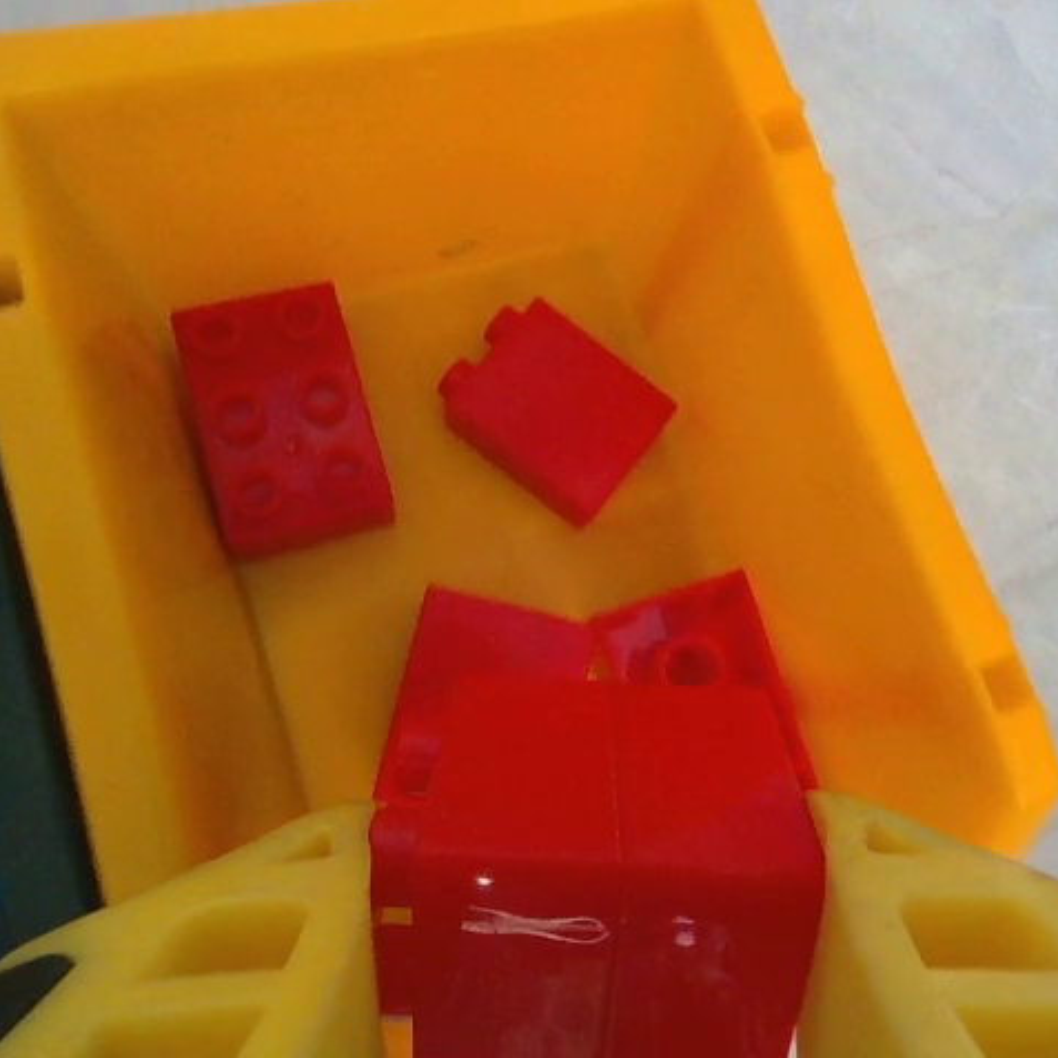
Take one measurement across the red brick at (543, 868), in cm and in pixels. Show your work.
Real size ≈ 1.8 cm
Opposite edges: (413, 868), (619, 868)
Apparent size = 619 - 413 = 206 px
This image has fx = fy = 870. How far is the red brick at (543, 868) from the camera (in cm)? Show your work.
Depth = focal length × real size / apparent size = 870 × 1.8 / 206 = 7.6 cm
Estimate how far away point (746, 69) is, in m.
0.13
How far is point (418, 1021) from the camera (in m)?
0.07
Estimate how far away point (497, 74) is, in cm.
13.8
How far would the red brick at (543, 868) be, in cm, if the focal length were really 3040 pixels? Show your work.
Depth = focal length × real size / apparent size = 3040 × 1.8 / 206 = 26.6 cm
